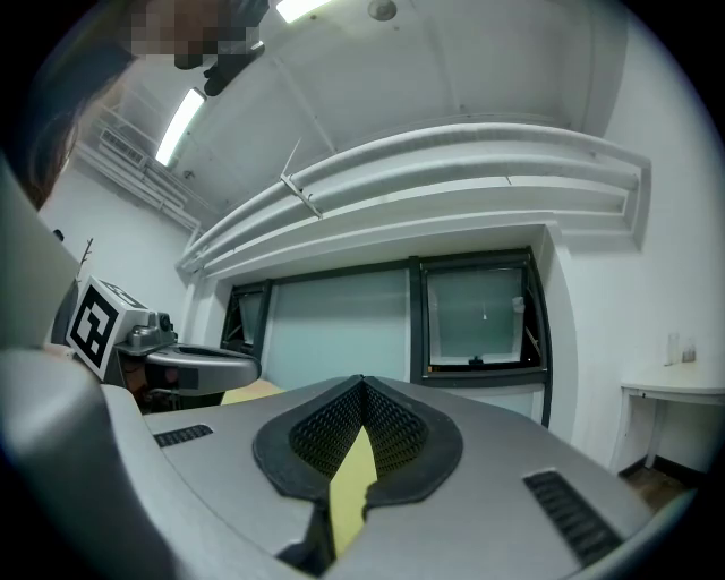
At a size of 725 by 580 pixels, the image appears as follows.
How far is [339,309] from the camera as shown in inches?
59.37

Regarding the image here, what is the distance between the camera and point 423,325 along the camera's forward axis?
1097 mm

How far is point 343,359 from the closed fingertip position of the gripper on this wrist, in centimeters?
135.4

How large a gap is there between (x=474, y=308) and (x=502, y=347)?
397 mm

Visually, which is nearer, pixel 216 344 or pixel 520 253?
pixel 520 253

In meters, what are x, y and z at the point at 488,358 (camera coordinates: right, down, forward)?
(0.995, 0.541, 1.131)

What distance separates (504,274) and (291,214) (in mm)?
1703

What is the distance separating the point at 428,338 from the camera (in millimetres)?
1132

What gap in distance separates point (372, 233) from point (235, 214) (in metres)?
1.150

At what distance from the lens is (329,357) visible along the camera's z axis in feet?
4.611

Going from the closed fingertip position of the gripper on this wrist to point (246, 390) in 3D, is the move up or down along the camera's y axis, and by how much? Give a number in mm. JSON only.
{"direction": "down", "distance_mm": 580}

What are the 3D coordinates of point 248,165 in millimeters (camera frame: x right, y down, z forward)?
(-1559, -1690, 1746)

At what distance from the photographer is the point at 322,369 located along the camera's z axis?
1394mm

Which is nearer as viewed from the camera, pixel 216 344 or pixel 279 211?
pixel 279 211

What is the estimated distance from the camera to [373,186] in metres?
0.919

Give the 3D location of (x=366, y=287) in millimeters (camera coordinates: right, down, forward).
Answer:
(22, -30, 1470)

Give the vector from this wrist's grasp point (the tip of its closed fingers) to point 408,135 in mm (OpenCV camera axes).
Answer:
(221, -800, 533)

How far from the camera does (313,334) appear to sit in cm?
153.4

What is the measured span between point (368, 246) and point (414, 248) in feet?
1.063

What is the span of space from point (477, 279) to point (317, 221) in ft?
4.372

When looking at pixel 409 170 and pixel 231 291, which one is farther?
pixel 231 291

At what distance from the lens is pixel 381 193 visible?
95.9cm

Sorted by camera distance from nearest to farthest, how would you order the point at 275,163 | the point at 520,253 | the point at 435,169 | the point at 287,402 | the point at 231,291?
the point at 287,402 < the point at 435,169 < the point at 520,253 < the point at 275,163 < the point at 231,291

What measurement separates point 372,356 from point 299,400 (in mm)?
1287

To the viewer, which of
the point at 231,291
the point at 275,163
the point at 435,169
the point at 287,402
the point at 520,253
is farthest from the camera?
the point at 231,291

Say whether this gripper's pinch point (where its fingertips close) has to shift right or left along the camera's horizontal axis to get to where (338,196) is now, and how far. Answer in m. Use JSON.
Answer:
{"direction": "left", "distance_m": 0.158}

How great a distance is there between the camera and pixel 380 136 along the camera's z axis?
1444mm
